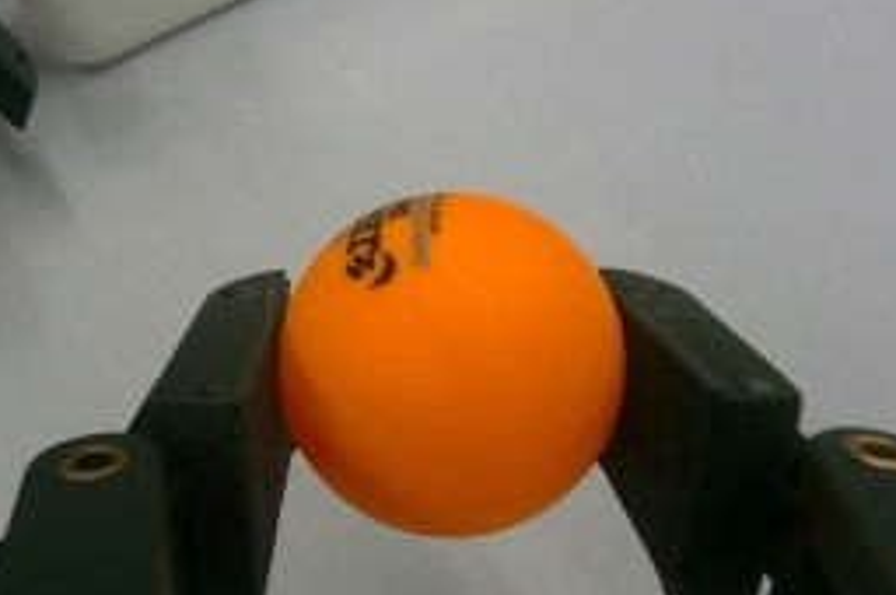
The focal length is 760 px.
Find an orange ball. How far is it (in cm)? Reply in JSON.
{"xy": [453, 351], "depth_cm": 8.0}
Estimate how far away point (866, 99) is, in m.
0.224
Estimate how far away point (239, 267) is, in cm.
22.4
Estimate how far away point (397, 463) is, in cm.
8.3
